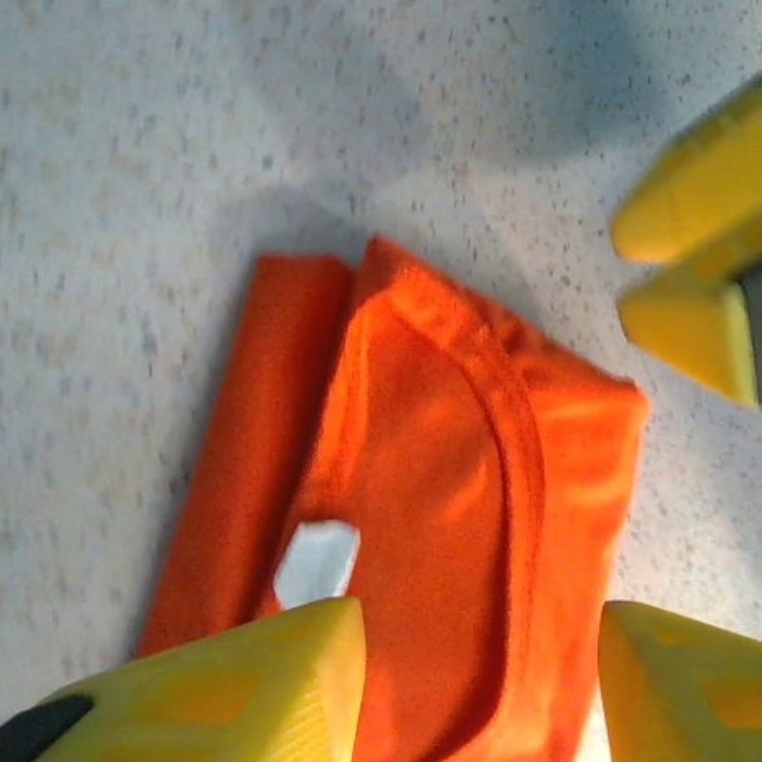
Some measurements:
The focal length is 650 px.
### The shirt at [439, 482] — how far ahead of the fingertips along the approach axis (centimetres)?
Around 9.4 centimetres.

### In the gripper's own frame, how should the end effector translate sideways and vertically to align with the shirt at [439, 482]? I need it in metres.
0.013 metres to the left, then 0.038 metres down.

